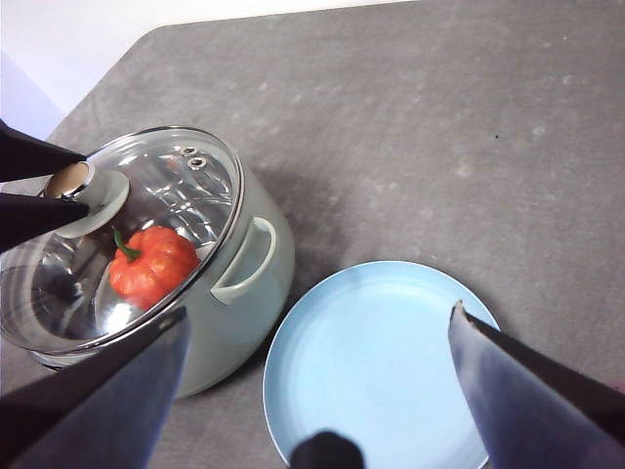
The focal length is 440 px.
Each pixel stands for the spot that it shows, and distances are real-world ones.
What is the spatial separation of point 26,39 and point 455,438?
1.32m

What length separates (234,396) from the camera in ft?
1.35

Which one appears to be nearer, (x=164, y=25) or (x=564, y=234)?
(x=564, y=234)

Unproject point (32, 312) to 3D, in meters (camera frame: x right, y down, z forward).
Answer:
(-0.246, 0.068, 0.379)

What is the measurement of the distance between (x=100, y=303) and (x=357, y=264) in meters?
0.27

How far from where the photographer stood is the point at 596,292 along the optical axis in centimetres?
35.7

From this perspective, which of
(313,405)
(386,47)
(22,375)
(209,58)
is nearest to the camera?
(313,405)

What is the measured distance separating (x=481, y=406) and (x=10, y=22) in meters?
1.38

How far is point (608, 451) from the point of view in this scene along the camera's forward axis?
7.1 cm

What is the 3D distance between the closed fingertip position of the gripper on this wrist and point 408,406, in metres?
0.26

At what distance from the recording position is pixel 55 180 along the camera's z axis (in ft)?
1.14

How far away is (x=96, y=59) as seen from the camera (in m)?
1.11

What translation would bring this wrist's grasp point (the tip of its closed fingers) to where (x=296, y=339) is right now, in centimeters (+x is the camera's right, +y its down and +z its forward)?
(-2.2, 7.3, 27.7)

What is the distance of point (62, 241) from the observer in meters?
0.43

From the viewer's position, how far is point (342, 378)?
1.258 feet

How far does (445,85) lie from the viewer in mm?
557

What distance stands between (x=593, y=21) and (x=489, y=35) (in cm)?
11.9

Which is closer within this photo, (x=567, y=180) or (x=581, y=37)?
(x=567, y=180)

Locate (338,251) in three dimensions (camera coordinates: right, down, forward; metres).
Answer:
(0.019, 0.020, 0.466)

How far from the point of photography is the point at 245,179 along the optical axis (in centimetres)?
37.9

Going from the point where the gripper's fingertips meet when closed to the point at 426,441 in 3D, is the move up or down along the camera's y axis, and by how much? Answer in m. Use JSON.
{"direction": "down", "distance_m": 0.131}

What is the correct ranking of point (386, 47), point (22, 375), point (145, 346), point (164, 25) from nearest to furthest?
point (145, 346)
point (22, 375)
point (386, 47)
point (164, 25)

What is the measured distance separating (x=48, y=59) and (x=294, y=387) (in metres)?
1.18

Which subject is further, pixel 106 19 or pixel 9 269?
pixel 106 19

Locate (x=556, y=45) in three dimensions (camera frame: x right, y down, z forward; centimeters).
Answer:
(28.3, -22.6, 53.1)

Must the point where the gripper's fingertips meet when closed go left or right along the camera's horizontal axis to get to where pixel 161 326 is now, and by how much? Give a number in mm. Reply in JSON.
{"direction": "left", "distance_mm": 39}

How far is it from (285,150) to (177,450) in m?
0.37
